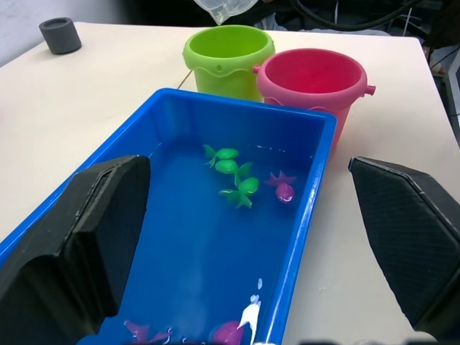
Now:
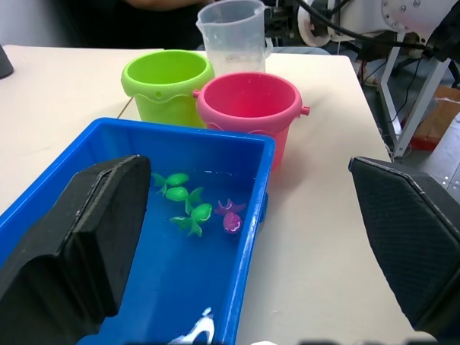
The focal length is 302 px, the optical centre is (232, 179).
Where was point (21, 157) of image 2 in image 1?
[87, 124]
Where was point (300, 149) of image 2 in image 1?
[359, 132]
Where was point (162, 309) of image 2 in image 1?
[211, 274]
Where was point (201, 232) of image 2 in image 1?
[250, 204]
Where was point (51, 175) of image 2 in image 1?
[117, 137]
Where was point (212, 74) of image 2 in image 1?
[273, 49]
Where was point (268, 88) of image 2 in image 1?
[331, 66]
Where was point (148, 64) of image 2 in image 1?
[211, 38]
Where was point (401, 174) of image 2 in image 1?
on the gripper
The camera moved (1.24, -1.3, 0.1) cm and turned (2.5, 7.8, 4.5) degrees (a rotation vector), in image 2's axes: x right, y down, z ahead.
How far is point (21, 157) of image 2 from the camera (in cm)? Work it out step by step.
Match in image 1: (87, 124)
Lens distortion: small
With the camera's turn undone = (87, 124) rotated by (-2.5, -7.8, -4.5) degrees = (30, 148)
Disparity in x = 30 - 21 = 9 px, too small to triangulate
Depth by eye ~ 40.0 cm
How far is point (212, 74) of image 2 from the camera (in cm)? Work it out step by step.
Match in image 1: (273, 49)
Lens distortion: small
With the camera's turn undone = (273, 49) rotated by (-2.5, -7.8, -4.5) degrees = (222, 64)
Disparity in x = 222 - 212 = 10 px
Pixels from centre = 222 - 232 = -10 px
Depth = (focal length * move right - pixels from centre * move ahead) / disparity = (302 * 1.24 - (-10) * 0.1) / 10 = (374.48 - (-1)) / 10 = 375.48 / 10 = 37.5 cm
